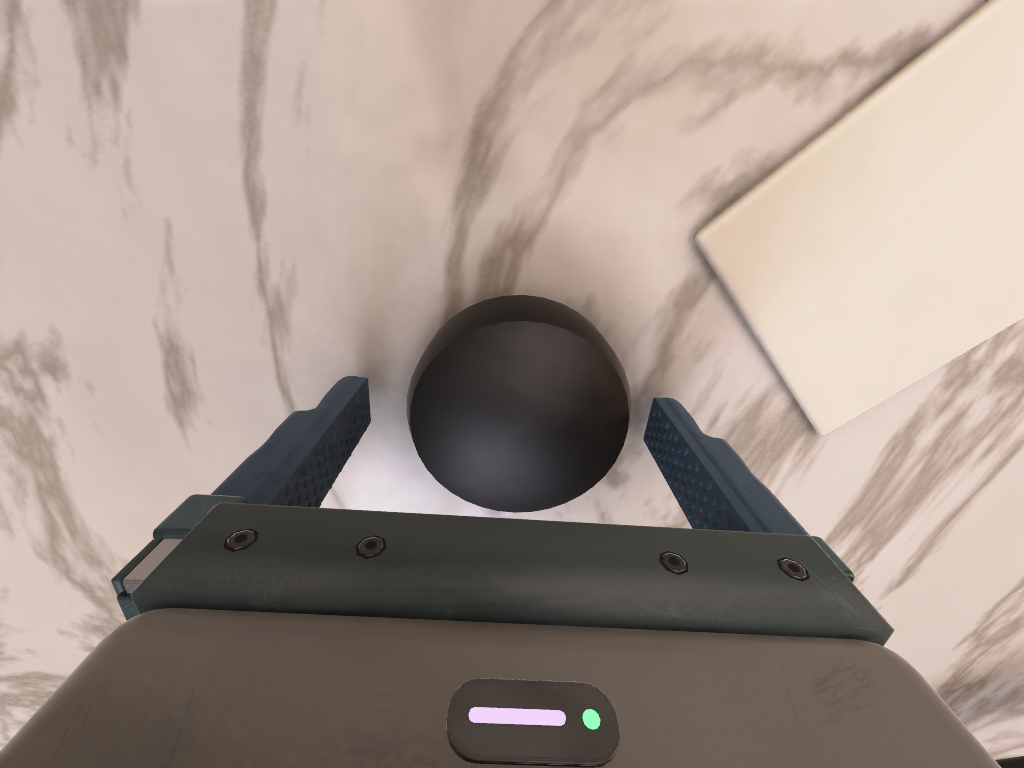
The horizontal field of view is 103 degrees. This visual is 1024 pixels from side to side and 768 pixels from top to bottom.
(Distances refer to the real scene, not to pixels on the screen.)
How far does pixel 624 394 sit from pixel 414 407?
7.5cm

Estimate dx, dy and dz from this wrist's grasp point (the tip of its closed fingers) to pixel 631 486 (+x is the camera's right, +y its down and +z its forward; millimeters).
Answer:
(57, 38, 31)

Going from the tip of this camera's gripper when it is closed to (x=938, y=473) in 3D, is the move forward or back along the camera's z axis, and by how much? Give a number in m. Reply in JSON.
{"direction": "forward", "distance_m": 0.030}

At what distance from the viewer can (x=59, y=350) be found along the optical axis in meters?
0.16

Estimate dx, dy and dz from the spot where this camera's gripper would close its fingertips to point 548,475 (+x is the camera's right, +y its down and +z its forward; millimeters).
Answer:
(14, 23, -14)

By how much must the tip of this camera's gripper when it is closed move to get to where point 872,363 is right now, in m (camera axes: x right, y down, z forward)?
(0.145, -0.018, 0.001)

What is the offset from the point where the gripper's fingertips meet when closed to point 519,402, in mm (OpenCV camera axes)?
(3, -4, -26)

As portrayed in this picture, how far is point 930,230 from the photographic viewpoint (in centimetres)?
14.4

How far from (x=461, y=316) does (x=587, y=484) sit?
0.08m

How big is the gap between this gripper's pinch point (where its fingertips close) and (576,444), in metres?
0.03

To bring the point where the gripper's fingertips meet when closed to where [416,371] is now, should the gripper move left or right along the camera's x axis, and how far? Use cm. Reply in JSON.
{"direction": "left", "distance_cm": 3.4}

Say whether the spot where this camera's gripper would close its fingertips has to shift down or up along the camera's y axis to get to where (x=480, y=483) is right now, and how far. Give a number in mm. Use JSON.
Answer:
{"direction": "down", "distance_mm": 27}

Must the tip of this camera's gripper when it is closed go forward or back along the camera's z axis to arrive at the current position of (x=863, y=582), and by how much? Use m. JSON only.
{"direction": "forward", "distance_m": 0.059}

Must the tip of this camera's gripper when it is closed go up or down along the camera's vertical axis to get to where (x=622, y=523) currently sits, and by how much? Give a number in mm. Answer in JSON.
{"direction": "down", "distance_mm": 59}

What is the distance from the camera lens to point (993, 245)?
0.15 meters

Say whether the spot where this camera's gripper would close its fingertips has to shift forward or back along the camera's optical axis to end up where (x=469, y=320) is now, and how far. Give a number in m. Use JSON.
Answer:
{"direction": "back", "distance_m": 0.024}

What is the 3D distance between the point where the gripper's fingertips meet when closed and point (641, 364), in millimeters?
57

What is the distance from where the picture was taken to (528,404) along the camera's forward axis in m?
0.14

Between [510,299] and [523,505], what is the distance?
3.14 inches

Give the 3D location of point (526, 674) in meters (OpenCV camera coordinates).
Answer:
(0.002, 0.036, 0.050)
